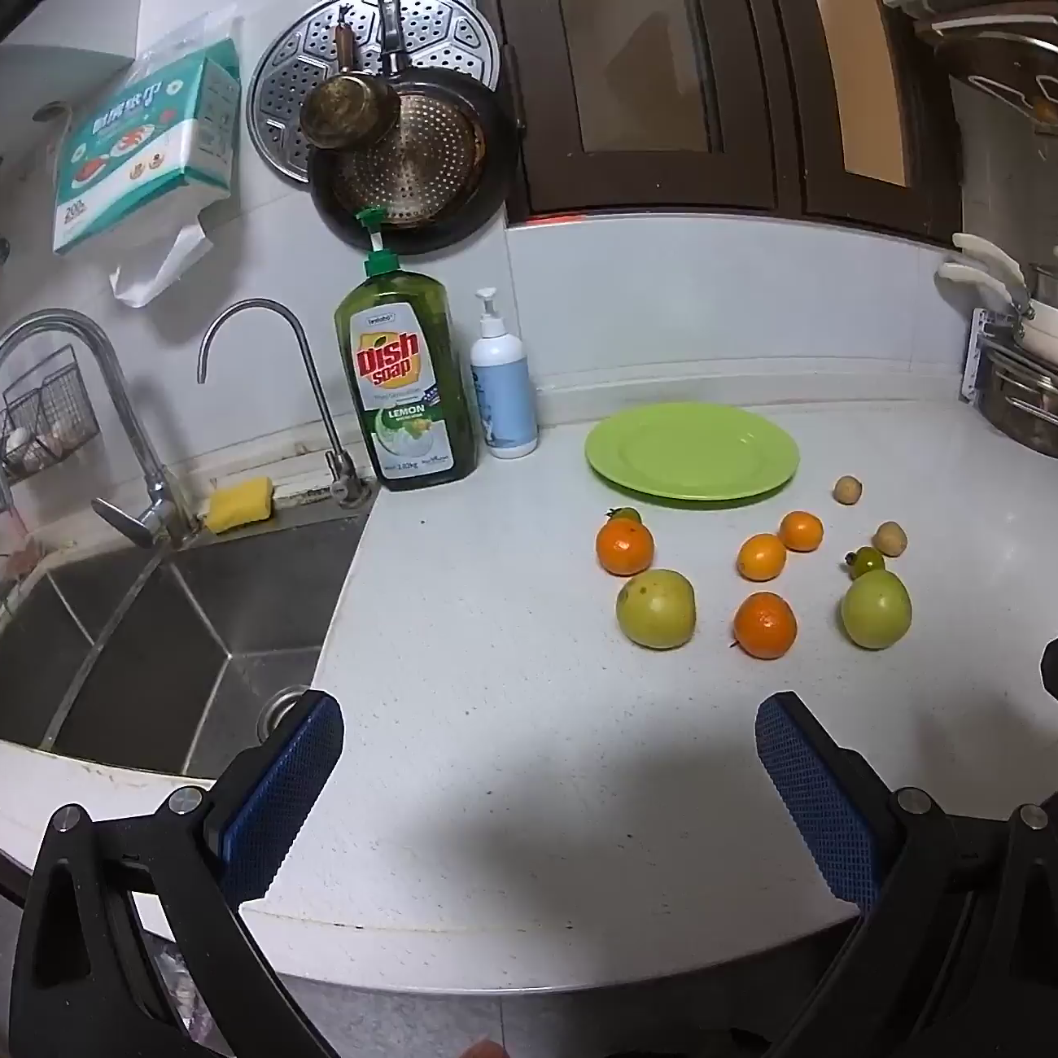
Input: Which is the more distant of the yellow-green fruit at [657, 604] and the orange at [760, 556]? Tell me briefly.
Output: The orange, I'd say.
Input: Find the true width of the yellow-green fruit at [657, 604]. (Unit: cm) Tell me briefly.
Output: Close to 4.8 centimetres.
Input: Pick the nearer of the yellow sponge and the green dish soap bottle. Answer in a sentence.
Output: The green dish soap bottle sits closer.
